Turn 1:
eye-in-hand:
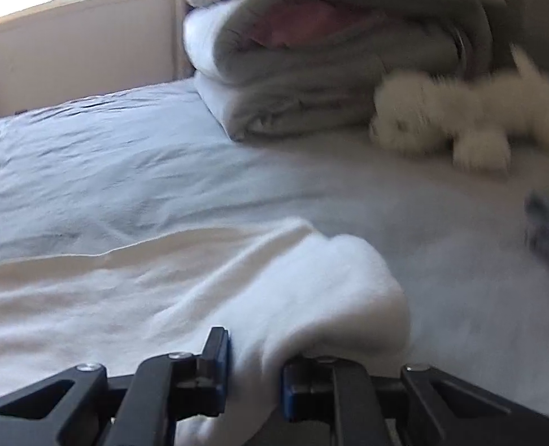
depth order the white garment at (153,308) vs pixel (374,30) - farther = pixel (374,30)
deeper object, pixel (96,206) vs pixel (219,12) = pixel (219,12)
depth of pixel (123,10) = 206 cm
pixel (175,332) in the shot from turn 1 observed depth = 25 cm
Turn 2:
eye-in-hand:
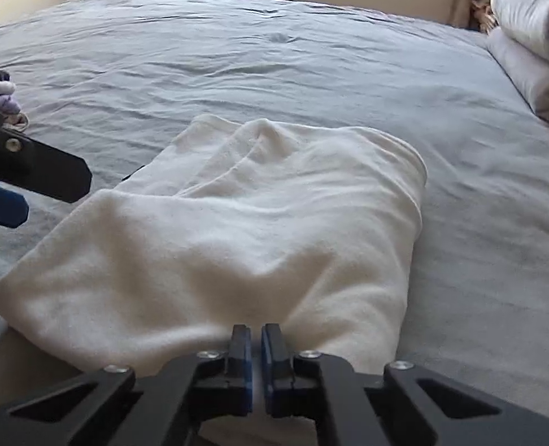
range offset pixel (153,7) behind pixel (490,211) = 84 cm
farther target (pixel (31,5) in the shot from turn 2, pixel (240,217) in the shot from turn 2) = pixel (31,5) in the shot from turn 2
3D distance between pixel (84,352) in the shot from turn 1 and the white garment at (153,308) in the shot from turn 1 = 6 cm
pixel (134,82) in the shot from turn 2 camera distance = 50 cm
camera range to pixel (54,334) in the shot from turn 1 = 25 cm
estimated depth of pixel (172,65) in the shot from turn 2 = 56 cm
